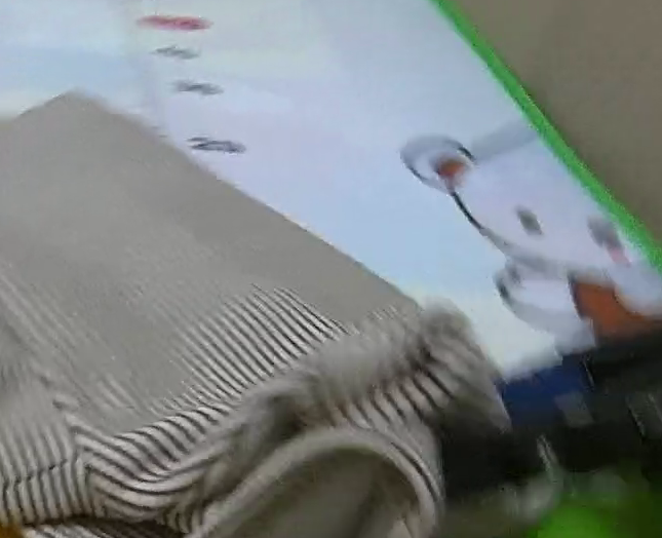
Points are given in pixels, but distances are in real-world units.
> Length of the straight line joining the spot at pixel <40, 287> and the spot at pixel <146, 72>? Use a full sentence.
The spot at pixel <146, 72> lies at a distance from the spot at pixel <40, 287> of about 0.347 metres.
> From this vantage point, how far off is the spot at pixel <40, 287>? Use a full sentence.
In camera coordinates, the spot at pixel <40, 287> has a depth of 0.232 metres.
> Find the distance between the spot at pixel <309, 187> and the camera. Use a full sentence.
The spot at pixel <309, 187> appears at a camera distance of 0.444 metres.
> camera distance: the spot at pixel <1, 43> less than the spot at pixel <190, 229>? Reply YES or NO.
NO
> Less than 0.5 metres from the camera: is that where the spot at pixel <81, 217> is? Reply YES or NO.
YES
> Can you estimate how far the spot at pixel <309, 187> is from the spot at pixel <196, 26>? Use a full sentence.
The estimated distance from the spot at pixel <309, 187> to the spot at pixel <196, 26> is 0.332 metres.
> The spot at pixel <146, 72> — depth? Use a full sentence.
Relative to the camera, the spot at pixel <146, 72> sits at a depth of 0.541 metres.
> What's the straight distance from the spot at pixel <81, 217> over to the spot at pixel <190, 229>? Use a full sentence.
The estimated distance from the spot at pixel <190, 229> to the spot at pixel <81, 217> is 0.041 metres.
